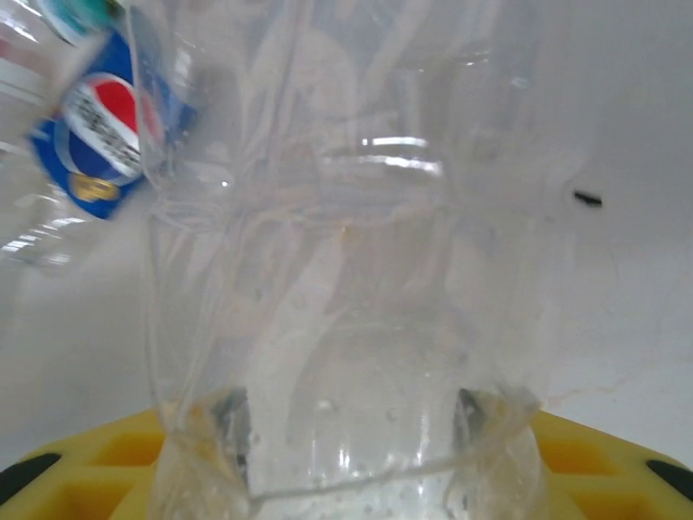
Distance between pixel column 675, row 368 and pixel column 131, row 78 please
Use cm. 26.0 centimeters
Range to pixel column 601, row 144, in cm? 16.9 centimeters
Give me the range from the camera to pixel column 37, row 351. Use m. 0.282 meters
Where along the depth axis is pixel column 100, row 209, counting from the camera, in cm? 21.5 centimeters
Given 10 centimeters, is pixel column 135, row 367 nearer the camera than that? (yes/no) no
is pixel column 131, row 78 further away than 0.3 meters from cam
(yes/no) no
